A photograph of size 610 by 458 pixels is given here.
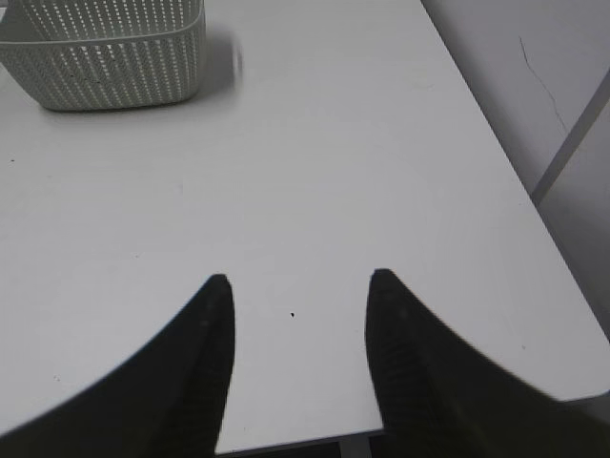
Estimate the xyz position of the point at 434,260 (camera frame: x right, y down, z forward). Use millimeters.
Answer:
(107, 40, 395)

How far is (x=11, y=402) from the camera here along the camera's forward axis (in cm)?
32.5

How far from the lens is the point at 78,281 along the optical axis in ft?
1.255

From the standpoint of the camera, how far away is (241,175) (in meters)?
0.453

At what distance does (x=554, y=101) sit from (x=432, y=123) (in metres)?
0.114

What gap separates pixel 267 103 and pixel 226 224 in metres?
0.169

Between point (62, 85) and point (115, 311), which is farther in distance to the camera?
point (62, 85)

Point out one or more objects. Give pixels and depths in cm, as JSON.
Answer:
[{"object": "basket", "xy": [113, 57], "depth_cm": 45.1}]

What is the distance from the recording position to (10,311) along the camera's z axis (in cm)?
36.6

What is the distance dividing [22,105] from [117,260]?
0.820 feet

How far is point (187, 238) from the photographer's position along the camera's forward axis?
0.408 metres

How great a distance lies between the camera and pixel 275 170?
45.7cm

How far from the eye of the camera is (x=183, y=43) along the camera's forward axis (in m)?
0.462

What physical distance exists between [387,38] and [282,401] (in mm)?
458

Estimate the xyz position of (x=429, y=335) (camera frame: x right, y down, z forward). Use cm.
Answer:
(2.3, 2.3, 8.8)

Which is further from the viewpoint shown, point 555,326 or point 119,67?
point 119,67

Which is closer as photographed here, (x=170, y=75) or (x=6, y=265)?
(x=6, y=265)

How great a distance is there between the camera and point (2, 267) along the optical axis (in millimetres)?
390
